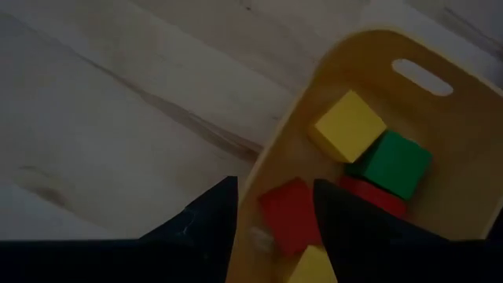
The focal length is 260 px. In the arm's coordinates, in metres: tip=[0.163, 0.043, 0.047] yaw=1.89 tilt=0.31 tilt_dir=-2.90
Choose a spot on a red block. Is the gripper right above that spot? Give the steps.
Red block: pixel (287, 214)
Going straight down, the gripper lands at: (269, 170)
Error right in the picture ≈ 0.009 m
Error up in the picture ≈ -0.023 m
Picture right, in the arm's axes = (cos(yaw), sin(yaw)) = (cos(1.89), sin(1.89)) = (-0.314, 0.949)
Picture up, in the arm's axes = (-sin(yaw), cos(yaw)) = (-0.949, -0.314)
Move = error right × picture right + error up × picture up = 0.009 × (-0.314, 0.949) + (-0.023) × (-0.949, -0.314) = (0.019, 0.016) m
Goal = tip + move = (0.163, 0.043) + (0.019, 0.016) = (0.182, 0.059) m
Length of the move = √(0.019² + 0.016²) = 0.025 m
Lined up (within 0.02 m)? 0.025 ≥ 0.02, so no
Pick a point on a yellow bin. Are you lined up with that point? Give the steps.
Yellow bin: pixel (369, 71)
Going straight down, the gripper lands at: (269, 170)
Error right in the picture ≈ 0.054 m
Error up in the picture ≈ 0.058 m
Picture right, in the arm's axes = (cos(yaw), sin(yaw)) = (cos(1.89), sin(1.89)) = (-0.314, 0.949)
Picture up, in the arm's axes = (-sin(yaw), cos(yaw)) = (-0.949, -0.314)
Move = error right × picture right + error up × picture up = 0.054 × (-0.314, 0.949) + 0.058 × (-0.949, -0.314) = (-0.072, 0.033) m
Goal = tip + move = (0.163, 0.043) + (-0.072, 0.033) = (0.091, 0.076) m
Length of the move = √((-0.072)² + 0.033²) = 0.079 m
Lined up (within 0.02 m)? 0.079 ≥ 0.02, so no
